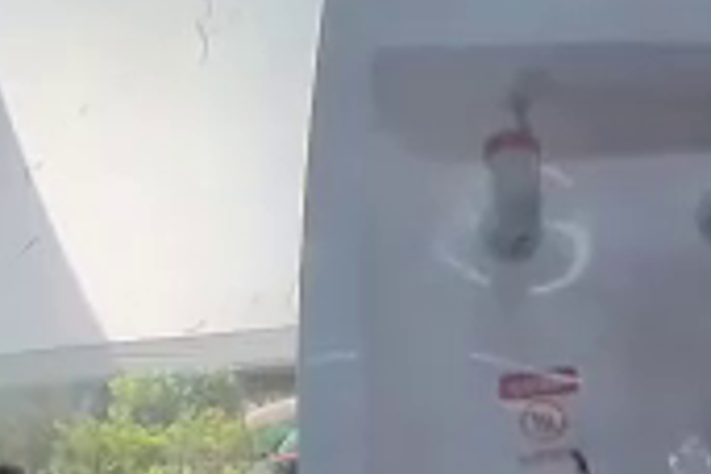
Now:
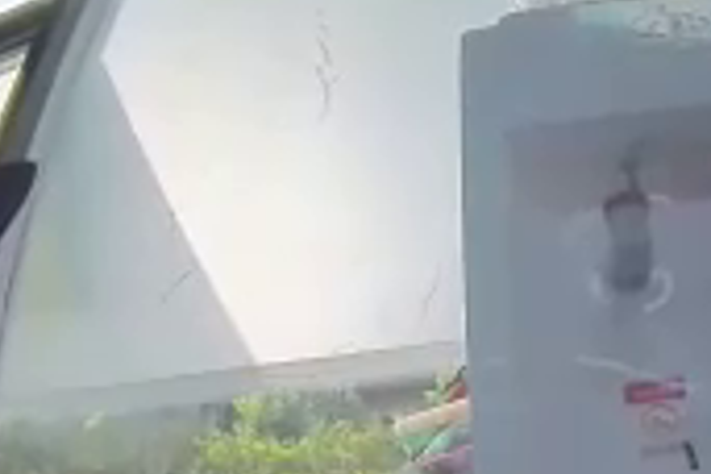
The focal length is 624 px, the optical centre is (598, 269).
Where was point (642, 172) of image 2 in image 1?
[534, 111]
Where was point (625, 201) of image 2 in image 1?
[512, 142]
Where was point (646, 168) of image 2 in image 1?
[540, 108]
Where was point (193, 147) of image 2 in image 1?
[57, 98]
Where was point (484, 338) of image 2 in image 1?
[324, 308]
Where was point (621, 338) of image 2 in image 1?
[502, 326]
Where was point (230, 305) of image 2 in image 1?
[81, 274]
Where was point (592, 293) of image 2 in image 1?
[470, 271]
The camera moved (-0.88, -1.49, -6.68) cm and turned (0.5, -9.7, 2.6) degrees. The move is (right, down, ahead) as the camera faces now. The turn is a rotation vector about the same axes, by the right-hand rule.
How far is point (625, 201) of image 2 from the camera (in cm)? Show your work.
Match in image 1: (512, 142)
Lens distortion: small
Corrected for the turn = (512, 142) rotated by (-0.5, 9.7, -2.6) degrees = (613, 150)
Shift in y = 150 - 201 = -51 px
Pixels from centre = 150 - 269 = -119 px
Depth = (focal length * move down - pixels from centre * move ahead) / shift = (624 * (-1.49) - (-119) * (-6.68)) / (-51) = (-929.76 - 794.92) / (-51) = -1724.68 / (-51) = 33.8 cm
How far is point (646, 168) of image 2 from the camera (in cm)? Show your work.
Match in image 1: (540, 108)
Lens distortion: small
Corrected for the turn = (540, 108) rotated by (-0.5, 9.7, -2.6) degrees = (639, 115)
Shift in y = 115 - 168 = -53 px
Pixels from centre = 115 - 269 = -154 px
Depth = (focal length * move down - pixels from centre * move ahead) / shift = (624 * (-1.49) - (-154) * (-6.68)) / (-53) = (-929.76 - 1028.72) / (-53) = -1958.48 / (-53) = 37.0 cm
